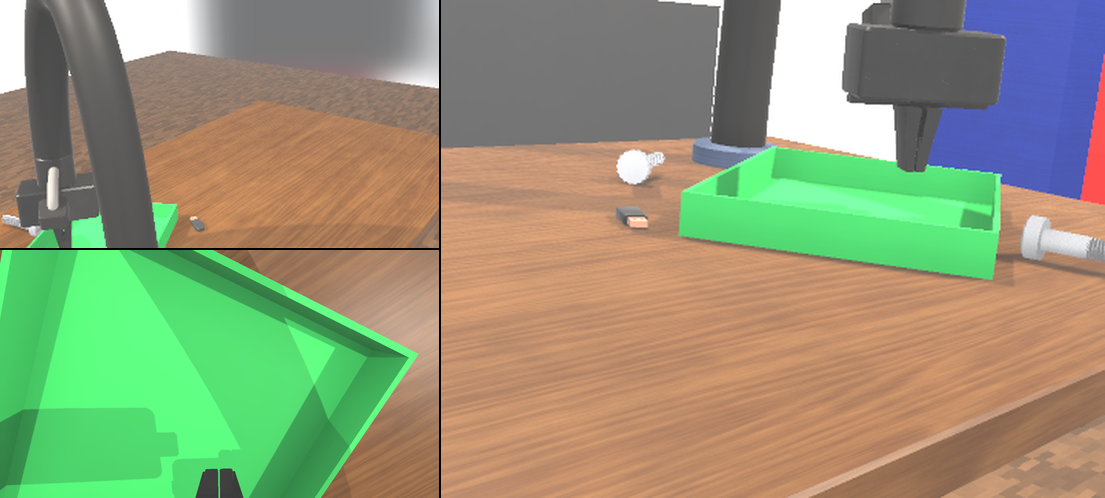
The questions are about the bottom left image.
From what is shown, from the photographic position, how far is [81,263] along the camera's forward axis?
0.394ft

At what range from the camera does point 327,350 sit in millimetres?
140

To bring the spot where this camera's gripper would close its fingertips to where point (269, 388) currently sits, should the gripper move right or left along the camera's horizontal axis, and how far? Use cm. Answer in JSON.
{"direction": "right", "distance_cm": 3.5}

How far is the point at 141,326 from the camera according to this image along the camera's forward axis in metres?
0.131

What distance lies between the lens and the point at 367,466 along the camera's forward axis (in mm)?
170

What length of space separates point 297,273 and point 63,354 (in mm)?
157

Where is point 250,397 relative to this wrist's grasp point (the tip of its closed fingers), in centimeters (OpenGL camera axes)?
(2.2, 4.6, -2.7)

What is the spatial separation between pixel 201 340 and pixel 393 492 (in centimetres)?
20.9

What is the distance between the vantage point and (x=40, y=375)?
13.6 centimetres

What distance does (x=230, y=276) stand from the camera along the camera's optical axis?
0.114 meters

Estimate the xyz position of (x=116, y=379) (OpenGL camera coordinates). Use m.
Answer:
(-0.069, -0.003, -0.139)

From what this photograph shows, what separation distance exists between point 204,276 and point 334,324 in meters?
0.080

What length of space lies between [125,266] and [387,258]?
0.161m

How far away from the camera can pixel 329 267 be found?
129 mm

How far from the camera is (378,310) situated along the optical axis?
137mm

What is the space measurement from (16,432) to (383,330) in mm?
263

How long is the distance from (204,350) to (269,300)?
52 millimetres

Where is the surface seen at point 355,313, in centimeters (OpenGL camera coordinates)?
(9.0, 4.1, -13.7)

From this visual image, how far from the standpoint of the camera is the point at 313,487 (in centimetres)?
14.2

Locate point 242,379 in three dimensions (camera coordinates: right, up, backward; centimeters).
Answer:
(1.6, -0.3, -14.3)

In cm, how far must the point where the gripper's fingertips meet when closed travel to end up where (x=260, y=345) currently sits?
8.8
